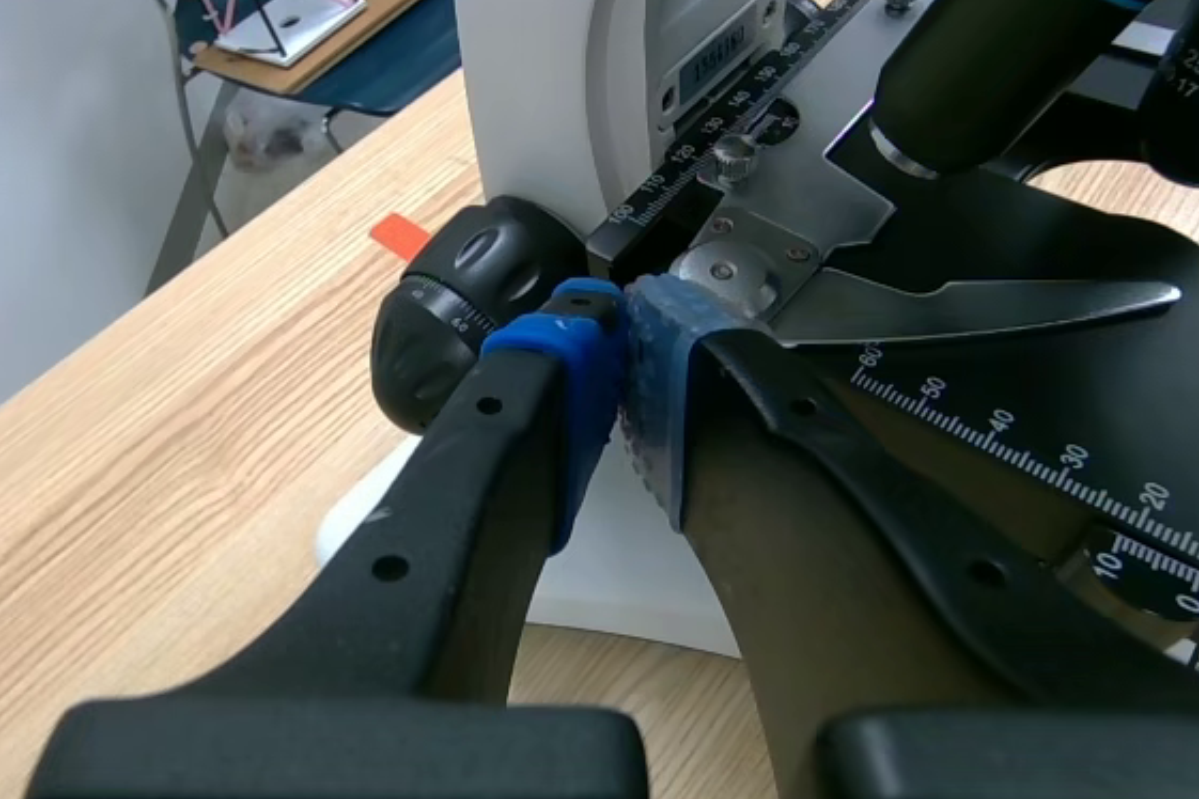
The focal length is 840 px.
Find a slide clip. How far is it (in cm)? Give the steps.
Location: (928, 308)
Edges: (780, 308), (1180, 295)
Size in pixels = √((1180 - 780)² + (308 - 295)²) = 400 px
True size ≈ 5.8 cm
Distance from the camera = focal length × true size / size in pixels = 840 × 5.8 / 400 = 12.2 cm
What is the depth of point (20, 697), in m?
0.306
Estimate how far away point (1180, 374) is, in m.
0.117
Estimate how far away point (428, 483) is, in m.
0.080
